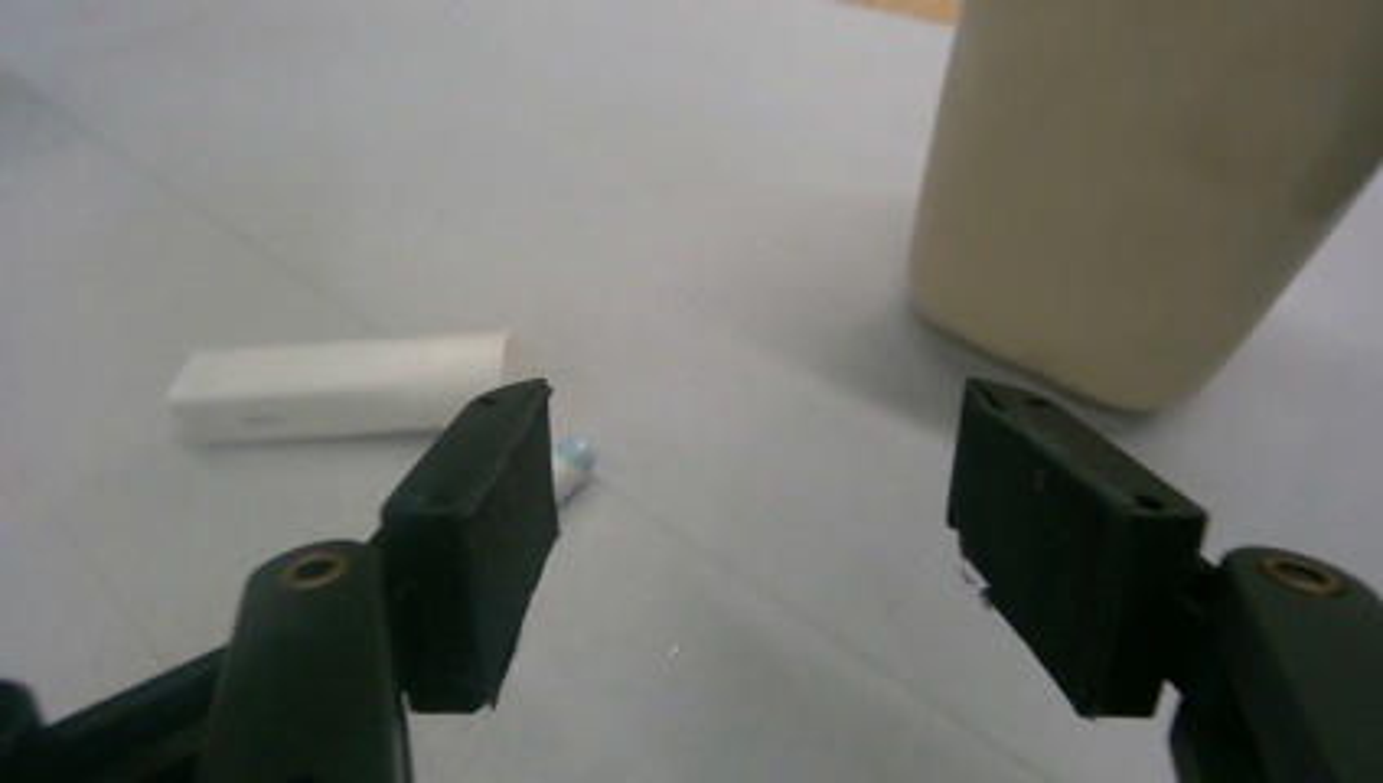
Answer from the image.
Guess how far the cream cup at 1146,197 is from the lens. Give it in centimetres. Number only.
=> 14
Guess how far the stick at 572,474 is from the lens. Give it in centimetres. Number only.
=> 17
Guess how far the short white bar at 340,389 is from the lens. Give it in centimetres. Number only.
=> 18
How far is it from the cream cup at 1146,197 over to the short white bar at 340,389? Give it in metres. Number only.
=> 0.19
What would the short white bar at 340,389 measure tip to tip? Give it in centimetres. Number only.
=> 9
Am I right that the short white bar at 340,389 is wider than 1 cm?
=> Yes
